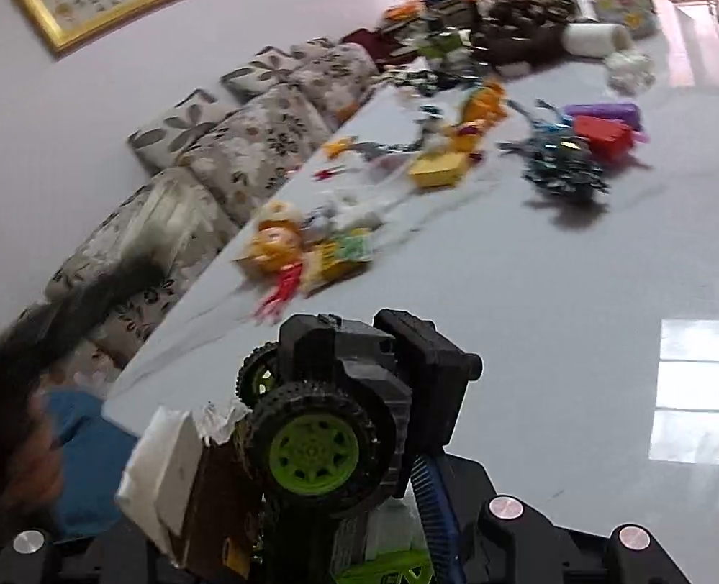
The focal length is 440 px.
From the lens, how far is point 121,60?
5.318 ft

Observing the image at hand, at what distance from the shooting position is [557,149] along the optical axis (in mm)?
332

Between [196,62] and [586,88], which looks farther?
[196,62]

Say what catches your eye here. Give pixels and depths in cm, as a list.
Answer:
- green toy truck (336, 491): 8.6 cm

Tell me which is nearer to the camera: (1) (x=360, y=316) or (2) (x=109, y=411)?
(1) (x=360, y=316)

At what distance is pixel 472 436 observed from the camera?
232 millimetres

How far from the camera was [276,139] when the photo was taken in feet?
6.604

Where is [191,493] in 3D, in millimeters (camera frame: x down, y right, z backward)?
(40, -33, -77)

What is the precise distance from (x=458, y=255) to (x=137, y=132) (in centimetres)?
181.0

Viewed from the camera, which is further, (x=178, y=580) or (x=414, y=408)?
(x=414, y=408)

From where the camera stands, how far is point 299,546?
9.0 cm

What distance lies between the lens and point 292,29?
2.470 meters

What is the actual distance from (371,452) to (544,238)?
292mm

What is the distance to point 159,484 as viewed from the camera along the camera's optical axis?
7.0 centimetres

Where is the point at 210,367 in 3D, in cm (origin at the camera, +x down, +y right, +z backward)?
(7.7, -15.3, -43.4)

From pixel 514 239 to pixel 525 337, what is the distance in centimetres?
11.0

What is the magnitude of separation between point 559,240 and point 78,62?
6.645 feet

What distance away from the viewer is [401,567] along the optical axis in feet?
0.339
